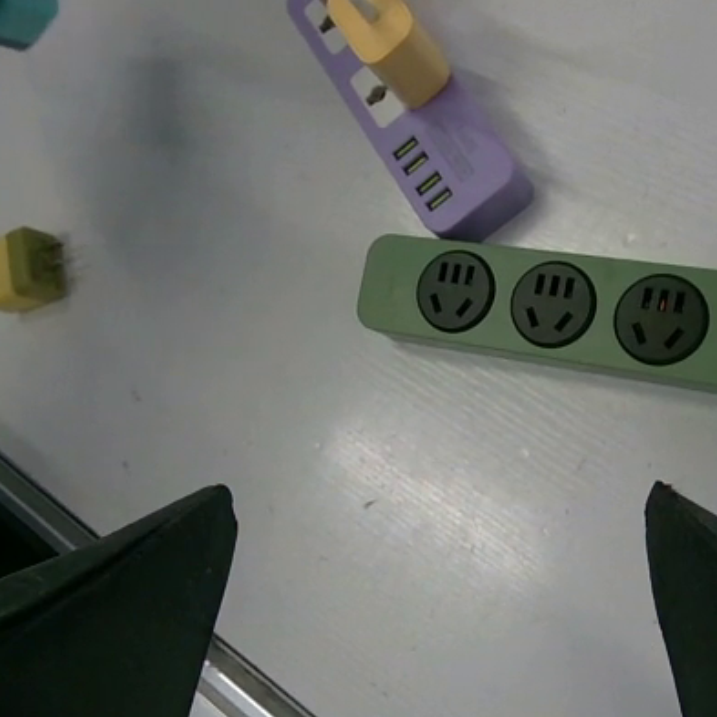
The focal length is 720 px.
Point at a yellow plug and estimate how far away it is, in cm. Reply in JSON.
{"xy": [393, 44], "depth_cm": 28.7}
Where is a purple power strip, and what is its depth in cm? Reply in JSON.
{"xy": [444, 137], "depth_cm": 32.3}
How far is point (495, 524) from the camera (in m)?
0.34
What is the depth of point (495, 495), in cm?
33.7
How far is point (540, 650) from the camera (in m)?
0.33
